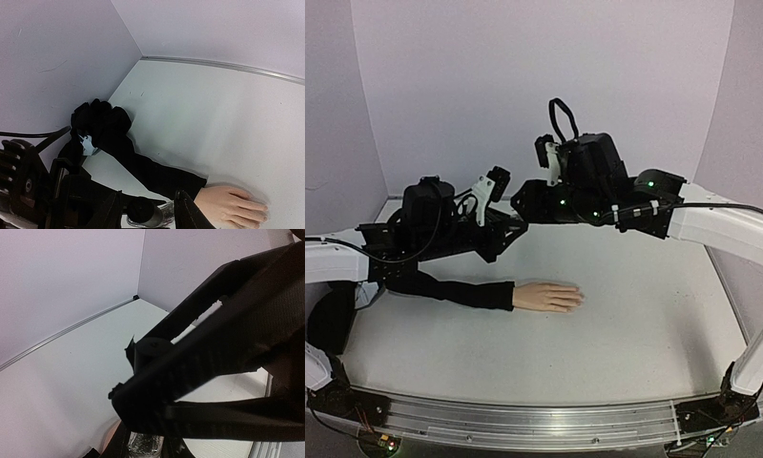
**Question:** Depth check: is the point at [92, 271] in front of the polish bottle @ [146, 444] from the camera's point of view? Reply YES or NO.
**Answer:** NO

**Question:** The point at [195, 254] or the point at [32, 435]: which one is nearer the camera?
**Answer:** The point at [32, 435].

**Question:** Is the point at [46, 443] or is the point at [52, 360] the farther one from the camera?
**Answer:** the point at [52, 360]

**Question:** What's the depth of the point at [143, 288] in this frame? Use cm.
**Answer:** It's 83 cm away.

**Question:** For this image, determine the depth of the point at [74, 310]. Use cm.
**Answer:** 59 cm or so.

